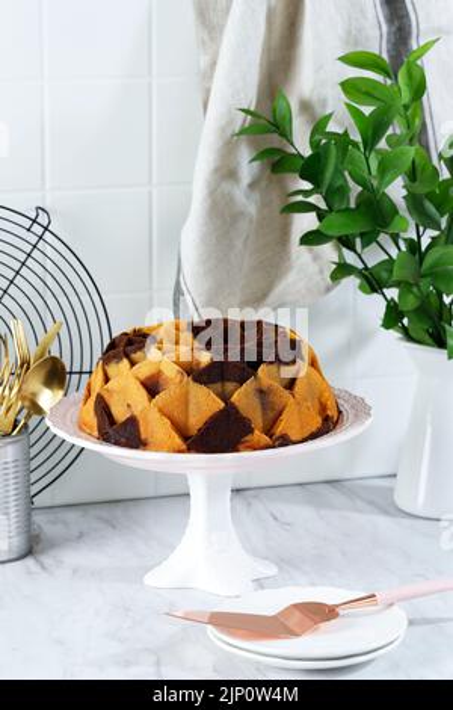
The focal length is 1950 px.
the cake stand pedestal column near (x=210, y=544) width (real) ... 0.12 m.
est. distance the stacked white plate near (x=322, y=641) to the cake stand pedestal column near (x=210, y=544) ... 0.21 m.
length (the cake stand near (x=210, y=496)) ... 0.30 m.
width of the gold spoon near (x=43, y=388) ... 0.04 m.
